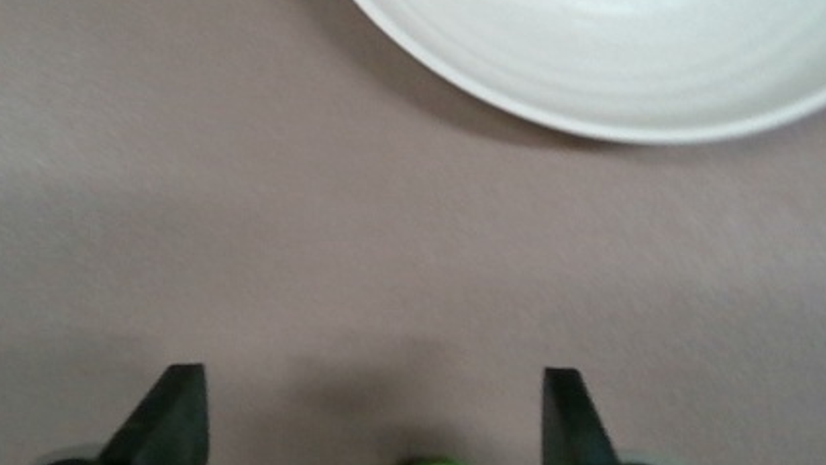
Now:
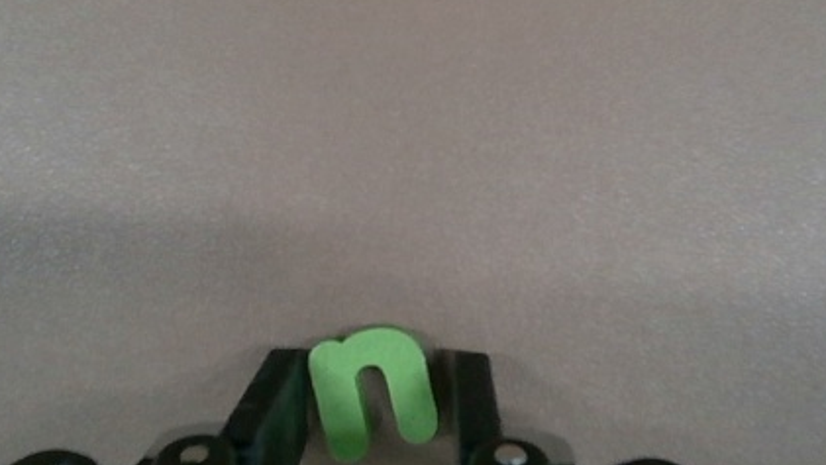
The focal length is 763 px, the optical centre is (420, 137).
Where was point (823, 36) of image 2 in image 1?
[788, 226]
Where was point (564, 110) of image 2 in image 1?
[585, 282]
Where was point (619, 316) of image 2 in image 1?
[623, 449]
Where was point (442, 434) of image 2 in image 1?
out of view
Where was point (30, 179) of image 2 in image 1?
[146, 328]
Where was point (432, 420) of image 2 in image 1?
out of view
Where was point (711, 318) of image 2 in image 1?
[693, 451]
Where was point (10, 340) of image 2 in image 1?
out of view
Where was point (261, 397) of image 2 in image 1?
on the gripper
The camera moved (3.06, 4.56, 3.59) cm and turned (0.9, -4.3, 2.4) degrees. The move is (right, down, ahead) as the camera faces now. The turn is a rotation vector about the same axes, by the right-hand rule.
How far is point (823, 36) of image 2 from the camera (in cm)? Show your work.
Same point in image 1: (788, 226)
Lens distortion: small
Without the rotation = (788, 226) rotated by (-0.9, 4.3, -2.4) degrees = (866, 225)
Disparity in y = 225 - 36 = 189 px
Pixels from centre = 225 - 137 = 88 px
Depth = (focal length × move down - pixels from centre × move ahead) / disparity = (763 × 4.56 - 88 × 3.59) / 189 = (3479.28 - 315.92) / 189 = 3163.36 / 189 = 16.7 cm
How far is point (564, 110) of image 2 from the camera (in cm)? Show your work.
Same point in image 1: (585, 282)
Lens distortion: small
Without the rotation = (585, 282) rotated by (-0.9, 4.3, -2.4) degrees = (653, 289)
Disparity in y = 289 - 110 = 179 px
Pixels from centre = 289 - 137 = 152 px
Depth = (focal length × move down - pixels from centre × move ahead) / disparity = (763 × 4.56 - 152 × 3.59) / 179 = (3479.28 - 545.68) / 179 = 2933.6 / 179 = 16.4 cm
